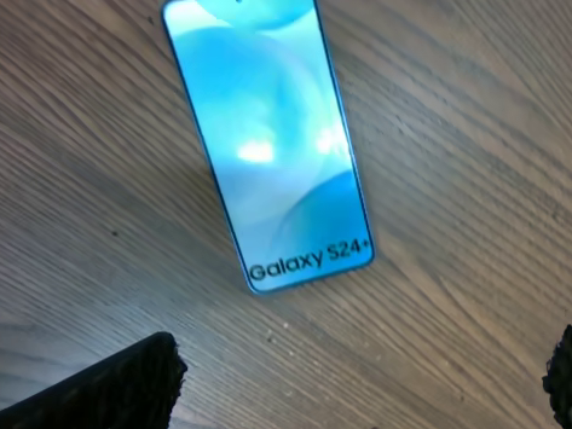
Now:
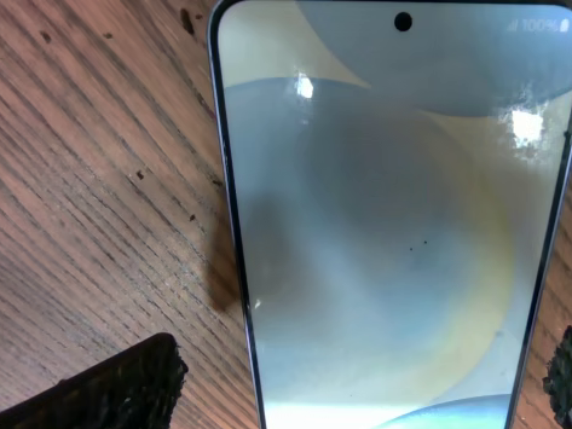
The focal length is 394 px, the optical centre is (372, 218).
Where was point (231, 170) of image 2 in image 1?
[183, 77]
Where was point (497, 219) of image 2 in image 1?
[305, 71]
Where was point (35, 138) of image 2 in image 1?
[88, 88]
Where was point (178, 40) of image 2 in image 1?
[148, 29]
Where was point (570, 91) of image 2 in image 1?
[311, 9]
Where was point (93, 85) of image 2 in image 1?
[113, 57]
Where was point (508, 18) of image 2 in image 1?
out of view
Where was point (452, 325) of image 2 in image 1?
[306, 132]
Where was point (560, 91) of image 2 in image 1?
[308, 9]
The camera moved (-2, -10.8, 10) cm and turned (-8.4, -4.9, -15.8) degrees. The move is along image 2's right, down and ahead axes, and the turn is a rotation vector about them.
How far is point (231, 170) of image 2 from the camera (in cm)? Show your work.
Match in image 1: (183, 77)
Lens distortion: small
With the camera's turn undone = (183, 77) rotated by (8.4, 4.9, 15.8) degrees = (265, -30)
Parallax in y = -30 - 170 = -200 px
Pixels from centre = -30 - 218 = -248 px
Depth = (focal length * move down - pixels from centre * move ahead) / parallax = (394 * (-10.8) - (-248) * 10) / (-200) = (-4255.2 - (-2480)) / (-200) = -1775.2 / (-200) = 8.9 cm
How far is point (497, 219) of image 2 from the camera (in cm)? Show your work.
Match in image 1: (305, 71)
Lens distortion: small
With the camera's turn undone = (305, 71) rotated by (8.4, 4.9, 15.8) degrees = (389, -6)
Parallax in y = -6 - 219 = -225 px
Pixels from centre = -6 - 218 = -224 px
Depth = (focal length * move down - pixels from centre * move ahead) / parallax = (394 * (-10.8) - (-224) * 10) / (-225) = (-4255.2 - (-2240)) / (-225) = -2015.2 / (-225) = 9.0 cm
